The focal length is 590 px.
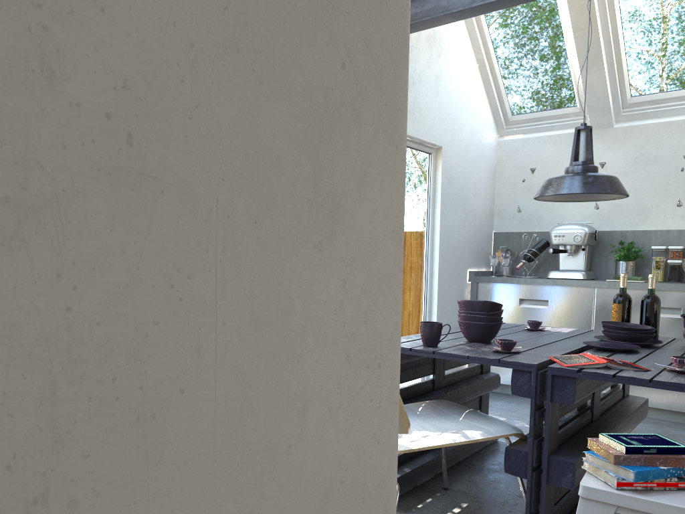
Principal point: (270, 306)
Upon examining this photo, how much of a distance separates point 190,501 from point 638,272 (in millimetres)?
5437

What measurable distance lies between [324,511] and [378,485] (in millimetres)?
135

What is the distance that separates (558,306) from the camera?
4900 millimetres

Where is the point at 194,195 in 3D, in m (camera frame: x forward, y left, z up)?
(0.57, 0.07, 0.11)

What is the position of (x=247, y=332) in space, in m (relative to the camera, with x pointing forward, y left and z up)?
(0.64, 0.03, -0.03)

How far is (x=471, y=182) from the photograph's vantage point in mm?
5306

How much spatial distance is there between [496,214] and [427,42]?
1.92 meters

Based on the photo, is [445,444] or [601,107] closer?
[445,444]

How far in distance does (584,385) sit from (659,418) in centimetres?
290

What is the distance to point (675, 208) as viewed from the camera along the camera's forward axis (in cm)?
477

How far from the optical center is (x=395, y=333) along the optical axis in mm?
879

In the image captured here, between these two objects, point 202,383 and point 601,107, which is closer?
point 202,383

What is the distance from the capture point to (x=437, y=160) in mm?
4874

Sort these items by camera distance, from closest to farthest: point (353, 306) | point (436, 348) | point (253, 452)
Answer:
point (253, 452), point (353, 306), point (436, 348)

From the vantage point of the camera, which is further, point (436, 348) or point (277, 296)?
point (436, 348)

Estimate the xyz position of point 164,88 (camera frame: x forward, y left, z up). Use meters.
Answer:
(0.54, 0.09, 0.20)

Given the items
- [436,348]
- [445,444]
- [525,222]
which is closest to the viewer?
[445,444]

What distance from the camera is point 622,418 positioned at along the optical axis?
286 cm

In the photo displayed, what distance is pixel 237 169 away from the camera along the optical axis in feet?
2.01

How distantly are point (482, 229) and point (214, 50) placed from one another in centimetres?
542

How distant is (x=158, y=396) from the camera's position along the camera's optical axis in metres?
0.55

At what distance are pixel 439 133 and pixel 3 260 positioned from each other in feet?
15.9

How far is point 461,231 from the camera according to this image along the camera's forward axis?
521cm
